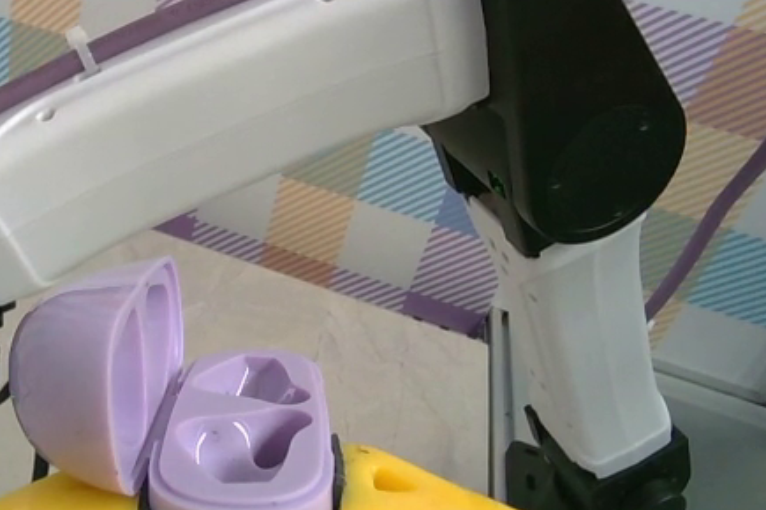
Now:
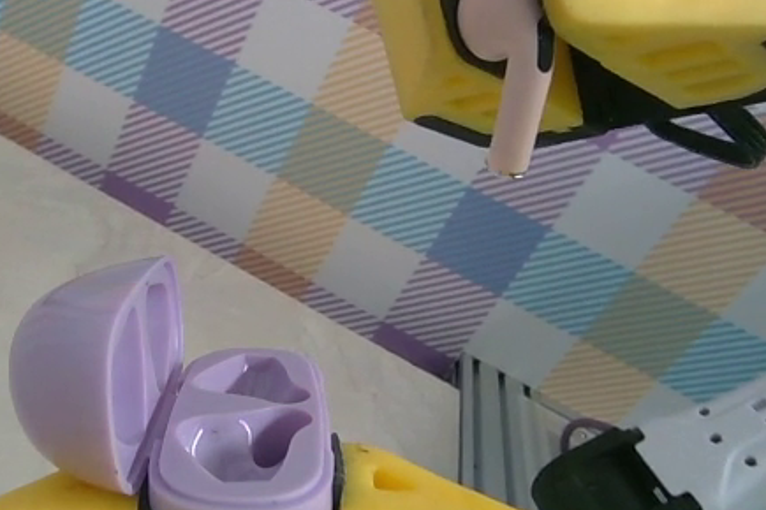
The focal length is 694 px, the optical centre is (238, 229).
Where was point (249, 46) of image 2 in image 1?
hidden
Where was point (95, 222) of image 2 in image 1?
[122, 250]
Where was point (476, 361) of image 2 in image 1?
[505, 313]
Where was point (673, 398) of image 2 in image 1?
[705, 316]
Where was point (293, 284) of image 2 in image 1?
[318, 271]
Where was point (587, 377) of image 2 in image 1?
hidden
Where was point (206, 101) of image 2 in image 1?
hidden
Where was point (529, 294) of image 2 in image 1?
hidden
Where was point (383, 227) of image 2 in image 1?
[389, 204]
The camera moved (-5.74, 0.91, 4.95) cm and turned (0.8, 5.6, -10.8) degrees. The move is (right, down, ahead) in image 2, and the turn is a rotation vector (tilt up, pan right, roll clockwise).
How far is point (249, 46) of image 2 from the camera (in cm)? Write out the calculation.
In image 1: hidden, so can't triangulate
Depth ≈ 69.3 cm
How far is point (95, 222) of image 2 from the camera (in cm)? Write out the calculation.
In image 1: (122, 250)
Lens distortion: small
Corrected for the turn = (122, 250) rotated by (-0.8, -5.6, 10.8) degrees = (48, 231)
Shift in x = 48 − 95 = -47 px
Pixels from centre = 48 − 238 = -190 px
Depth = (focal length × move right − pixels from centre × move ahead) ÷ shift = (694 × (-5.74) − (-190) × 4.95) ÷ (-47) = (-3983.56 − (-940.5)) ÷ (-47) = -3043.06 ÷ (-47) = 64.7 cm
